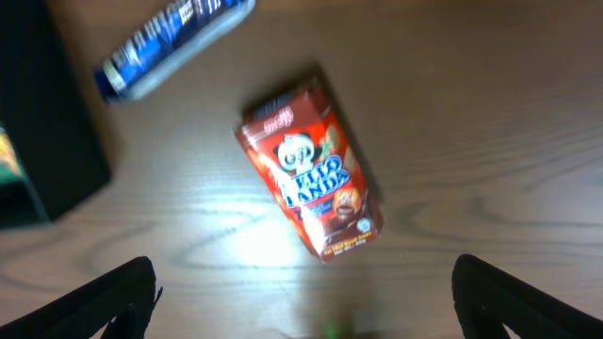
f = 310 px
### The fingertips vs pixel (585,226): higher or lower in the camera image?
Lower.

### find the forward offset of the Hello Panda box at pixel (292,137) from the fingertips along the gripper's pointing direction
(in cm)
Approximately 15.6 centimetres.

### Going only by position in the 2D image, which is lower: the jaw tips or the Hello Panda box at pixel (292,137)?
The jaw tips.

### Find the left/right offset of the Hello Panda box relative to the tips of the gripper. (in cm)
Left: 0.6 centimetres.

